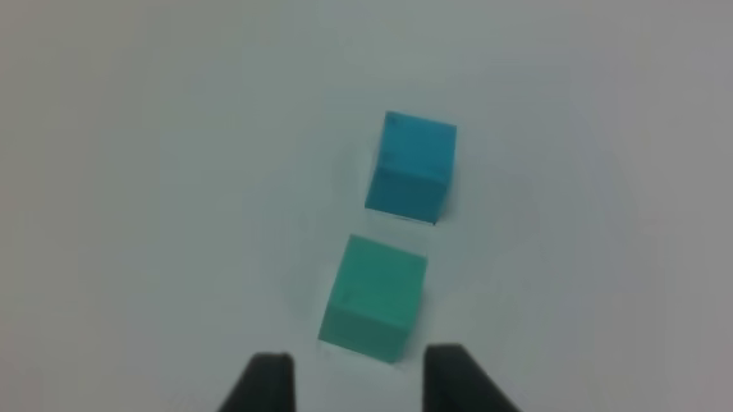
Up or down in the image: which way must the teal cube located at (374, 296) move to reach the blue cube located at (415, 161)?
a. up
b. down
a
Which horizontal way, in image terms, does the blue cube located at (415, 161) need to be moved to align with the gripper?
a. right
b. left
b
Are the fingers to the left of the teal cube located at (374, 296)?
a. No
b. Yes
b
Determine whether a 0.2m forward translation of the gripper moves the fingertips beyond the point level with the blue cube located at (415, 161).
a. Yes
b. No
b
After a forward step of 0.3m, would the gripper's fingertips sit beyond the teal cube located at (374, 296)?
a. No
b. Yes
b
